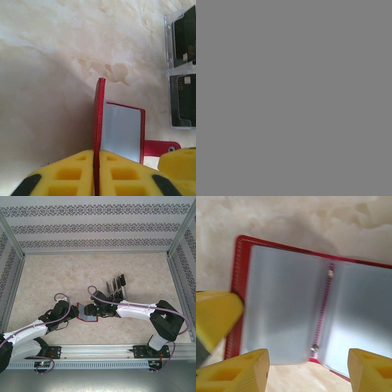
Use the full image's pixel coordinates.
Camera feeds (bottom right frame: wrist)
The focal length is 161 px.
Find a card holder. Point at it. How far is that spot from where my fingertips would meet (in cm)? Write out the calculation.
Where the fingertips would meet: pixel (308, 356), depth ≈ 9.3 cm
Card holder: pixel (287, 302), depth ≈ 12.8 cm
Forward = object depth - fingertip depth = 12.8 - 9.3 = 3.5 cm
Right of the fingertips ≈ -1.6 cm
Down from the fingertips ≈ -3.0 cm
Total distance = √(forward² + right² + down²) = √(3.5² + (-1.6)² + (-3.0)²) = 4.9 cm
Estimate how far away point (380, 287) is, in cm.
12.0
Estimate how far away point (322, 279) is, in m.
0.138
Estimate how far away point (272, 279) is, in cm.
12.1
